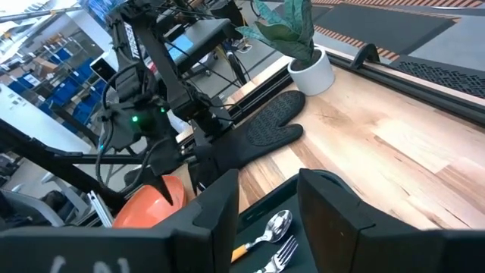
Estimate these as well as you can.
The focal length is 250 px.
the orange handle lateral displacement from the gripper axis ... 0.02 meters left
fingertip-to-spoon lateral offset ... 0.05 meters right
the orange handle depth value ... 0.43 meters
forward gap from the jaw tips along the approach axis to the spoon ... 0.24 meters
